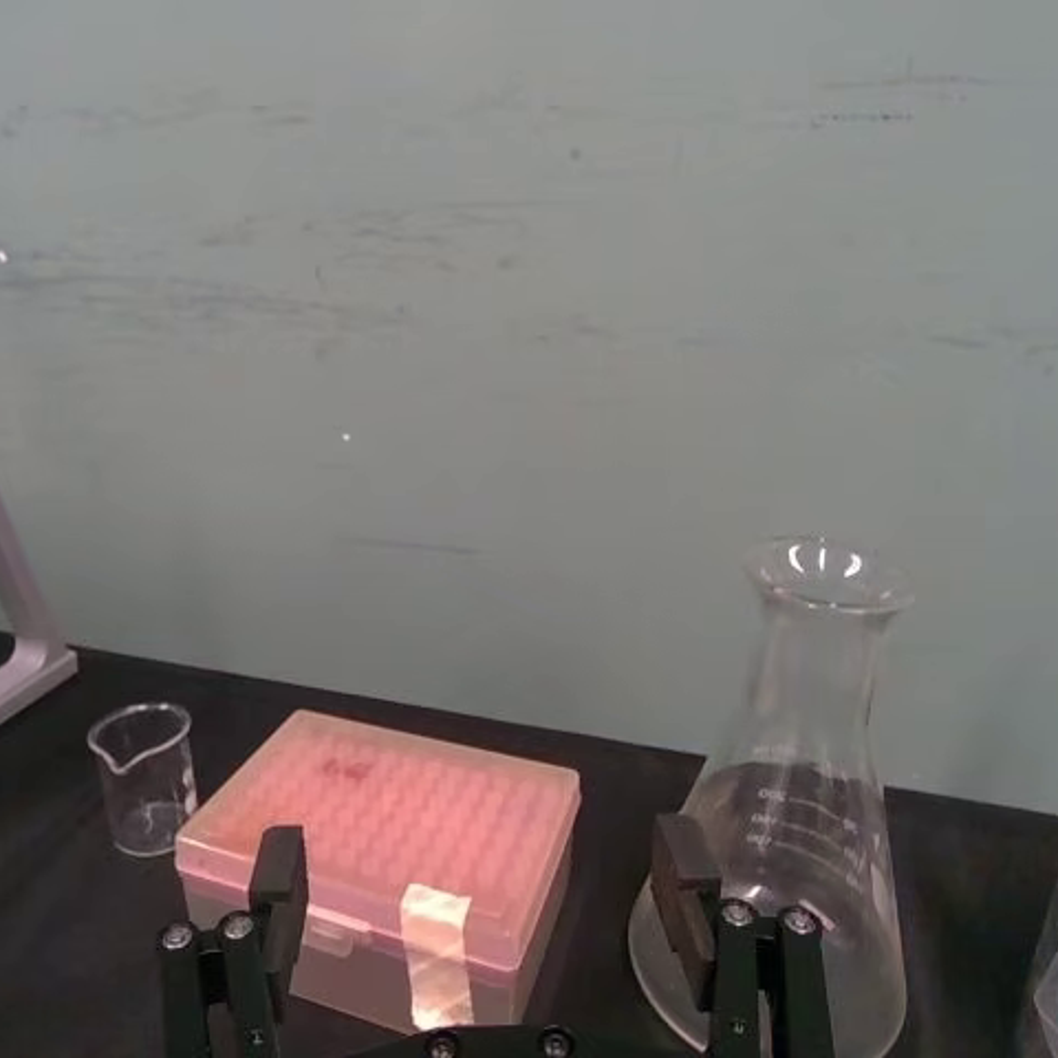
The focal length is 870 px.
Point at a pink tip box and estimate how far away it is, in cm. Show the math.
Position in the image: (404, 814)
Edge pixels: (339, 1008), (400, 732)
Size in the image = √((400 − 339)² + (1008 − 732)²) = 283 px
True size ≈ 9.5 cm
Depth = focal length × true size / size in the image = 870 × 9.5 / 283 = 29.2 cm
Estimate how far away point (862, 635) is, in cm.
22.1
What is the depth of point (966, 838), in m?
0.347
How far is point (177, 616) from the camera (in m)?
0.825
